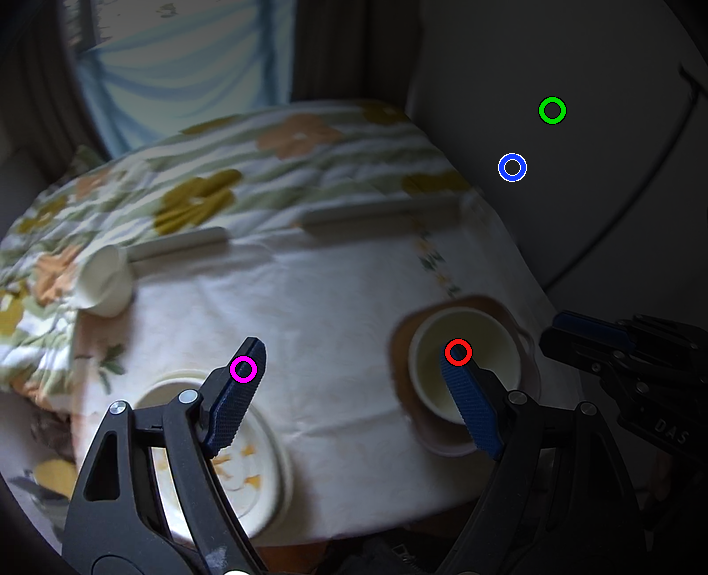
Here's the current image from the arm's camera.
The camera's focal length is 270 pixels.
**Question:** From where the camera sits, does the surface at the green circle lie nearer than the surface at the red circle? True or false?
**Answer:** False.

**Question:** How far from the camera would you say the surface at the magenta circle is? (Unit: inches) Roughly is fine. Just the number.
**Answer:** 4

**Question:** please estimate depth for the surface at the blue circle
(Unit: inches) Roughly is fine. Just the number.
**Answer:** 26

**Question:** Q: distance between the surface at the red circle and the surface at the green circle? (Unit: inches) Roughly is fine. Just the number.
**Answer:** 28

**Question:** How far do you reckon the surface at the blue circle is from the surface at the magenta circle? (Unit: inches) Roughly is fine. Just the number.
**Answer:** 33

